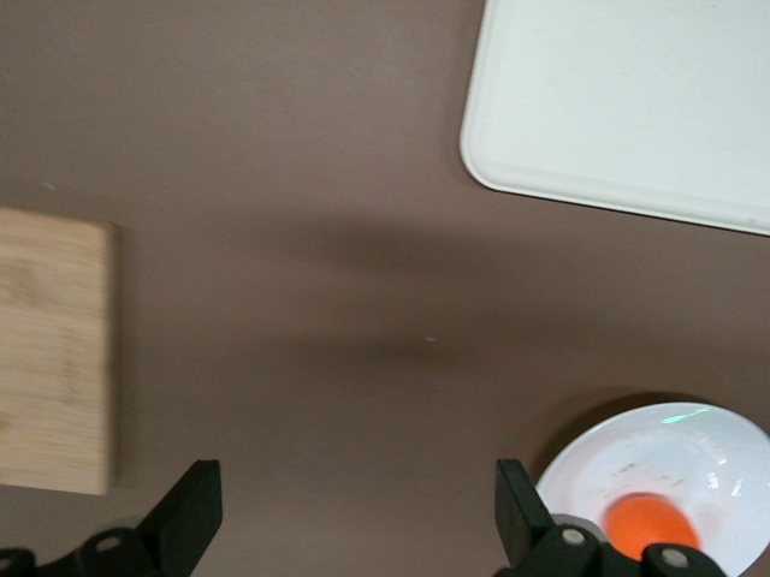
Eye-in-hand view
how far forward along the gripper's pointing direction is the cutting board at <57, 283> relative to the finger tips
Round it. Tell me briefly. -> The cutting board at <57, 283> is 7 in ahead.
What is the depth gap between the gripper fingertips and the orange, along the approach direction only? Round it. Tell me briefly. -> 9 in or so.
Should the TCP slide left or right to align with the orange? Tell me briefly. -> Pretty sure it's right.
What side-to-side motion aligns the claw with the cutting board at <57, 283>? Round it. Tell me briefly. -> That's 9 in left.
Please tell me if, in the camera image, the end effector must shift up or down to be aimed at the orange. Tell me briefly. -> I'd say down.
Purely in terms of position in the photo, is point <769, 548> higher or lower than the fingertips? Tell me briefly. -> In the photo, point <769, 548> appears lower than the fingertips.
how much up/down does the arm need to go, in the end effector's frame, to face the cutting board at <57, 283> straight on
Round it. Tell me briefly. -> Go 2 in up.
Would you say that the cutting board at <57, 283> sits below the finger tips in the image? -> No.
